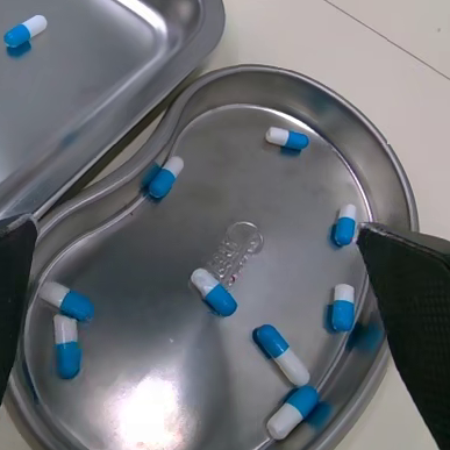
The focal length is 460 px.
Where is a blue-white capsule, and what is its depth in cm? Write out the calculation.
Location: (219, 299)
Endpoints: (193, 273), (233, 313)
Size in pixels = √((233 - 193)² + (313 - 273)²) = 57 px
True size ≈ 2.1 cm
Depth = focal length × true size / size in pixels = 460 × 2.1 / 57 = 16.9 cm
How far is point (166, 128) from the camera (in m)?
0.182
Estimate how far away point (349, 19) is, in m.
0.271
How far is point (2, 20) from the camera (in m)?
0.221
